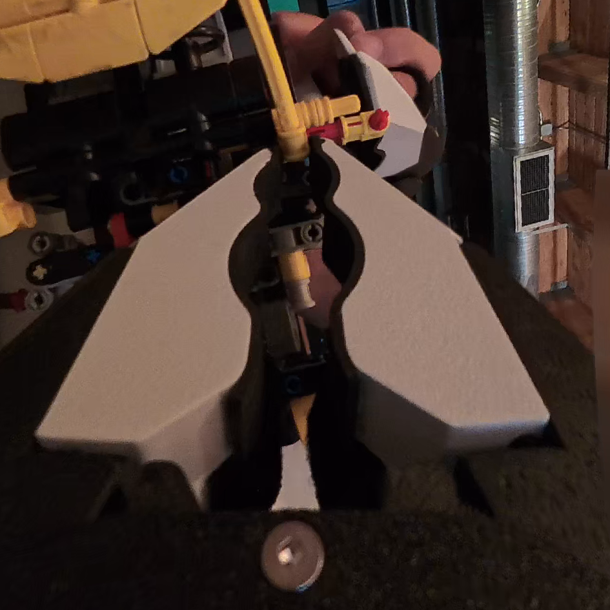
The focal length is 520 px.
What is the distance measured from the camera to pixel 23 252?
0.186 metres

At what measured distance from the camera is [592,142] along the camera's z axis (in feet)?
13.647

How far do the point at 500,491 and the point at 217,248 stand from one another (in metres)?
0.057

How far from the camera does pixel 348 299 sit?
0.085 metres

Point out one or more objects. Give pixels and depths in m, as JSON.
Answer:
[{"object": "connector", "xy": [317, 113], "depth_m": 0.132}]

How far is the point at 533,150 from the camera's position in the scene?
12.543 ft

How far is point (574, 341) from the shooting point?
7.9 cm

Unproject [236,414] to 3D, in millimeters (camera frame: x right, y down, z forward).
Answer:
(-9, 13, 74)

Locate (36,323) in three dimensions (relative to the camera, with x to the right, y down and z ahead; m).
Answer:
(-0.041, 0.002, 0.082)

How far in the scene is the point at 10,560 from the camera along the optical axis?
0.057 meters

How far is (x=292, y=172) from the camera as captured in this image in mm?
140

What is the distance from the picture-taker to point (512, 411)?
71 mm
